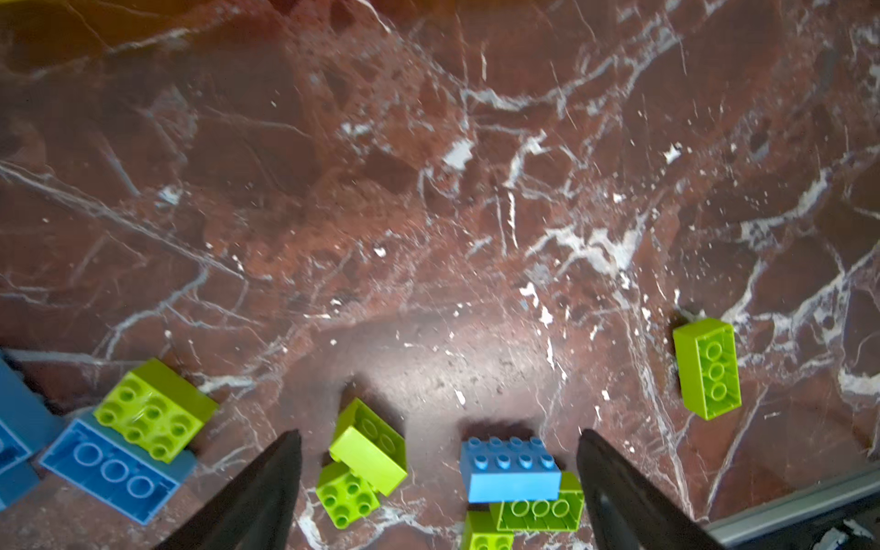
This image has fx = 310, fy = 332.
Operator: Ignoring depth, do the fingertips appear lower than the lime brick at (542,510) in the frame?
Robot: no
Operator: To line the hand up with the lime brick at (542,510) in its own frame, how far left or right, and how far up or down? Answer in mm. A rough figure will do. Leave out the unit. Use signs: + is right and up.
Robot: [78, -160]
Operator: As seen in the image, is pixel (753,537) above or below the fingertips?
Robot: below
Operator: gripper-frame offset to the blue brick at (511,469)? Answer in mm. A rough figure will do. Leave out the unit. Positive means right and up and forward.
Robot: [51, -115, 69]
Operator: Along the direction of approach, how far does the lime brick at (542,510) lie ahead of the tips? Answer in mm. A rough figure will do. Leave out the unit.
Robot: 68
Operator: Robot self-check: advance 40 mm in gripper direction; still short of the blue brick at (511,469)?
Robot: yes
